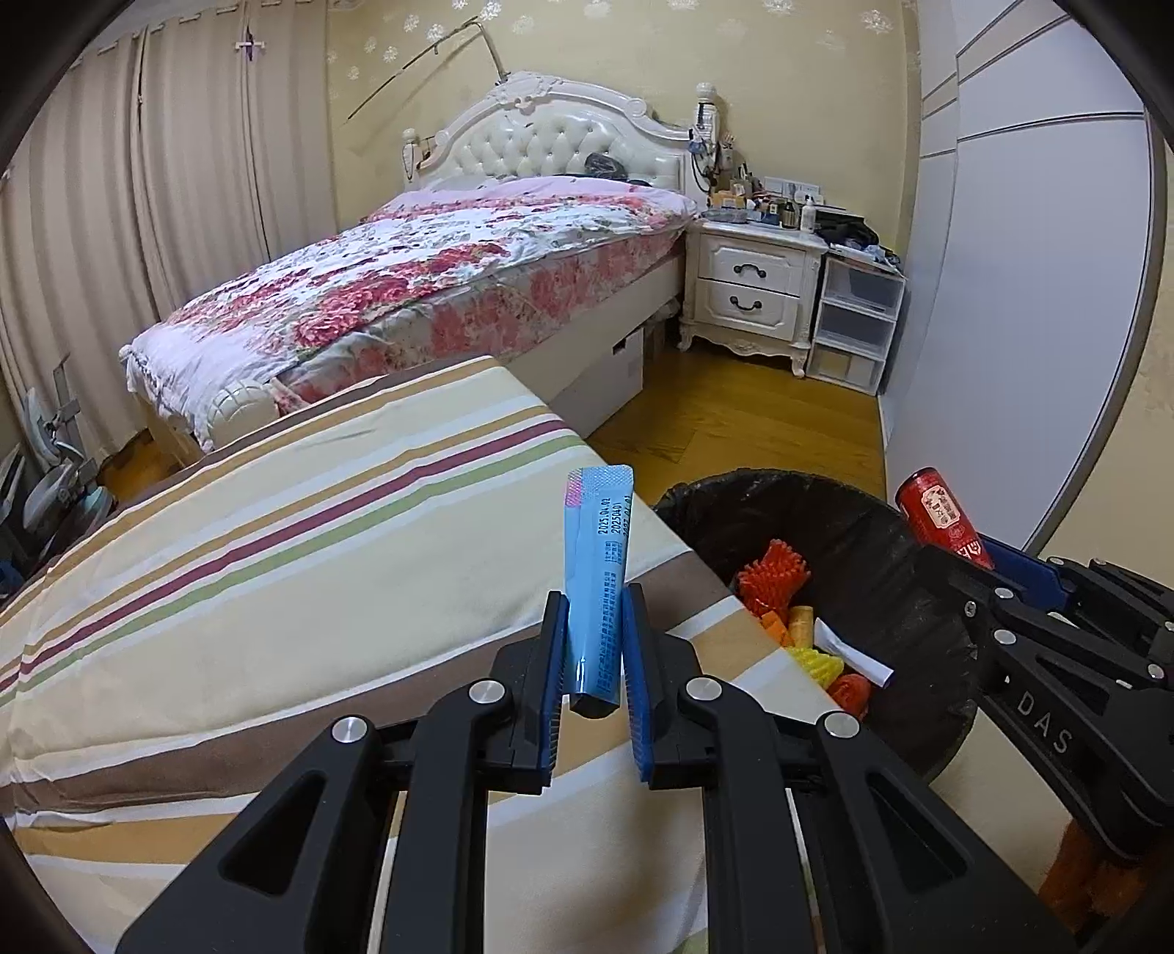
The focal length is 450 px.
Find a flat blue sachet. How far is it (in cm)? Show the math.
Pixel: (596, 566)
Edges: (564, 588), (622, 592)
Size in pixels = sqrt((622 - 564)^2 + (592 - 588)^2) = 58 px
True size ≈ 1.6 cm
Distance = focal length * true size / size in pixels = 450 * 1.6 / 58 = 12.4 cm
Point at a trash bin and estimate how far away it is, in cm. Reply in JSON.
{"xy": [888, 580], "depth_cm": 30.6}
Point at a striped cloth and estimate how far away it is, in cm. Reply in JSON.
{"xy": [294, 558], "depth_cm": 20.4}
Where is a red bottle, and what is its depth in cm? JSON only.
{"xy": [943, 518], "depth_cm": 13.1}
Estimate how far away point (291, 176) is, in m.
1.815
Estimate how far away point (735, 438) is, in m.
1.337
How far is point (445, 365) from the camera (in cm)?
35.5
